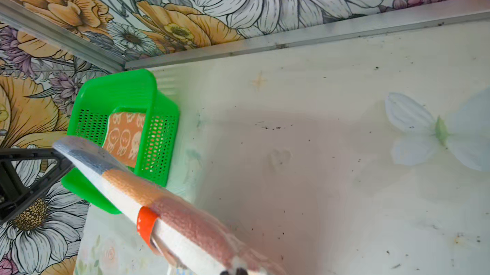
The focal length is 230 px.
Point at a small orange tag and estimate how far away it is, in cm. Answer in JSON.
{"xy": [147, 218], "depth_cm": 13.6}
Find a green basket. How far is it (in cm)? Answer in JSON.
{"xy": [120, 92], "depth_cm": 57.2}
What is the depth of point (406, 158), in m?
0.261
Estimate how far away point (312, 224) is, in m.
0.308
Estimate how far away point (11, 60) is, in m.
0.568
